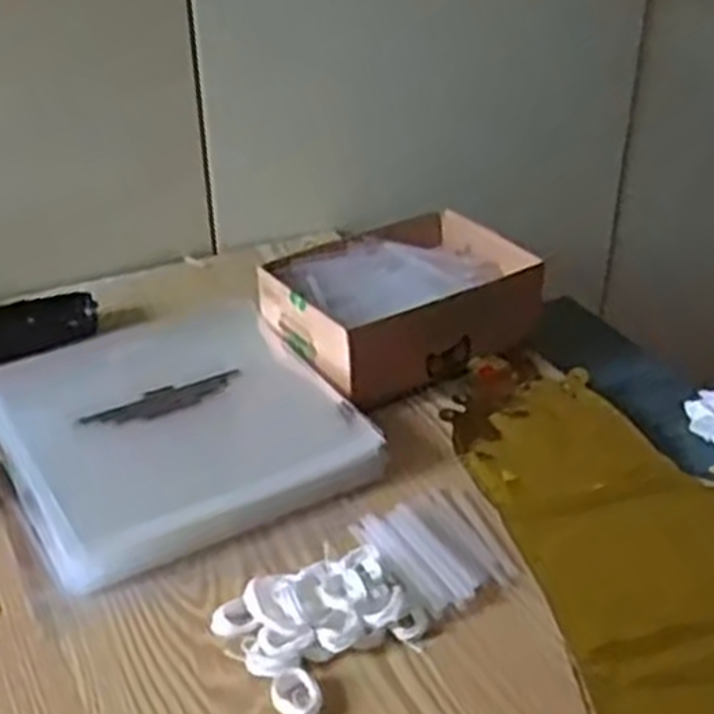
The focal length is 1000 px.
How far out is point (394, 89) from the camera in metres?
1.011

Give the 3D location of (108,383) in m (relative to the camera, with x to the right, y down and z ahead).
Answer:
(-0.177, 0.019, 0.718)

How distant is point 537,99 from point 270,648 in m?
0.738

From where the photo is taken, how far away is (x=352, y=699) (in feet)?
1.678

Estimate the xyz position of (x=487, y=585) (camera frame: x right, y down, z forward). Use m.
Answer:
(0.075, 0.132, 0.574)

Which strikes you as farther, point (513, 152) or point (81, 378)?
point (513, 152)

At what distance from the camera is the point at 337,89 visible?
0.992 metres

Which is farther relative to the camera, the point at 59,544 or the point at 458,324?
the point at 458,324

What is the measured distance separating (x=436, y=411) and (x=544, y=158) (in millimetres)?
497

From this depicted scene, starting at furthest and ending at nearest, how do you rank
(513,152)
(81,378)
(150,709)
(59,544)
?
(513,152)
(81,378)
(59,544)
(150,709)

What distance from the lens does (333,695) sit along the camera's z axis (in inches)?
20.25

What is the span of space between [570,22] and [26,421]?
68.2 cm

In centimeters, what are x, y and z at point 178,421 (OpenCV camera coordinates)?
(-12.2, 4.4, 68.7)

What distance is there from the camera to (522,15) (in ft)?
3.313

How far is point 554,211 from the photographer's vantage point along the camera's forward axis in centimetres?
114.5

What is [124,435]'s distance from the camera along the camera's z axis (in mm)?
673

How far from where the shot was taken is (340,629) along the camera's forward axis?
1.755 ft

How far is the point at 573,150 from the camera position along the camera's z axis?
1.124 meters

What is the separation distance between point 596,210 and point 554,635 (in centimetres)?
71.0

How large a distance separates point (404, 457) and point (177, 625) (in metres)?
0.196

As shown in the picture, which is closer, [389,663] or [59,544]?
[389,663]

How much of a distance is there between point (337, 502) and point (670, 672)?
0.227 meters

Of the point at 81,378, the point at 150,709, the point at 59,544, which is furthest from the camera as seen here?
the point at 81,378
